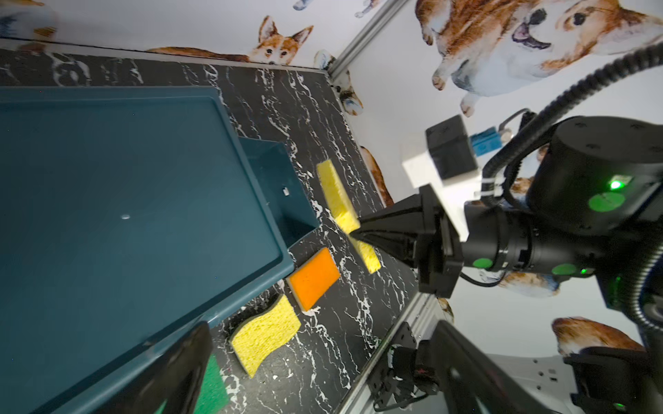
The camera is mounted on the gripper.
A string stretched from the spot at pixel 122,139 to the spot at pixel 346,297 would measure 489 millimetres.
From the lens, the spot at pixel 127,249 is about 151 millimetres away.
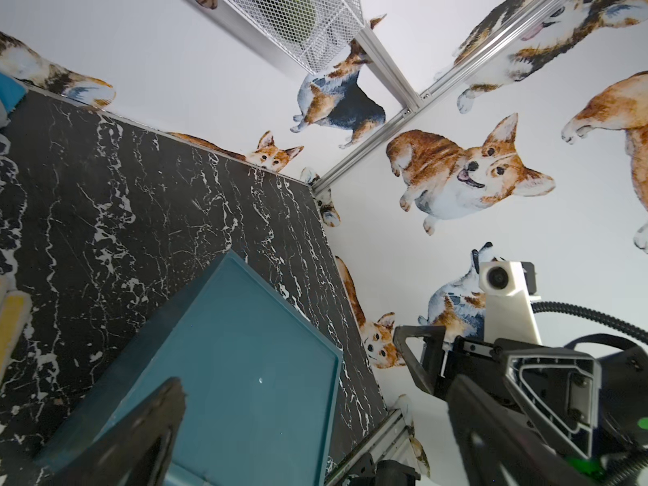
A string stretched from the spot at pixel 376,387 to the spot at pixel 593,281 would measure 547 millimetres.
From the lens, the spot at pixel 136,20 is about 428 millimetres away.
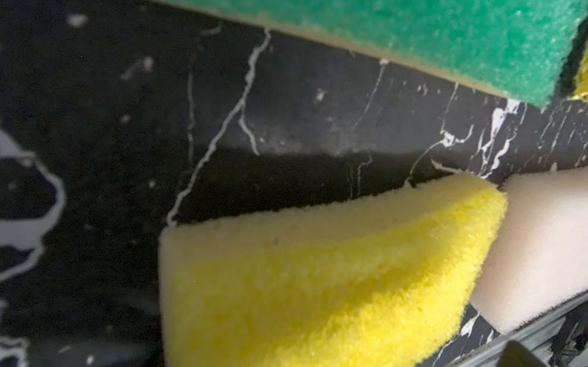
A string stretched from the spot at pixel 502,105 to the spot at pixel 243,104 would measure 101 millimetres.
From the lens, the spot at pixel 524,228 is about 130 millimetres away.
